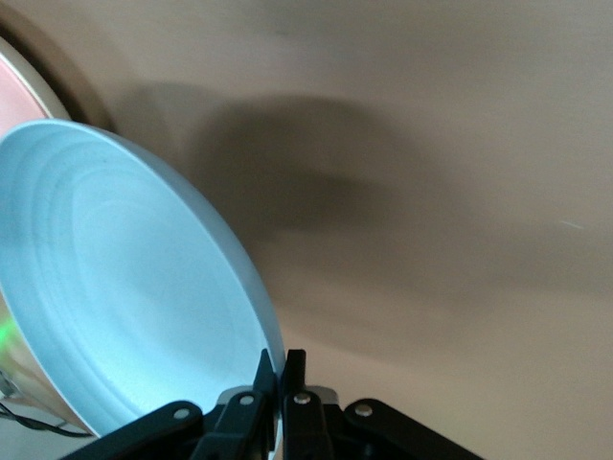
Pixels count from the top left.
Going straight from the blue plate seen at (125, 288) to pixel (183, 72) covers 0.129 m.
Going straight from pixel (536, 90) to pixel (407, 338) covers 0.183 m.
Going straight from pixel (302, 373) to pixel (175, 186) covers 0.082 m.
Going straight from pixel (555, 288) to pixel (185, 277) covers 0.200 m.
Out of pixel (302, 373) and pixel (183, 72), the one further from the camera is pixel (183, 72).
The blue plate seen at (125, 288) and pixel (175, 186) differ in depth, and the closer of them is pixel (175, 186).
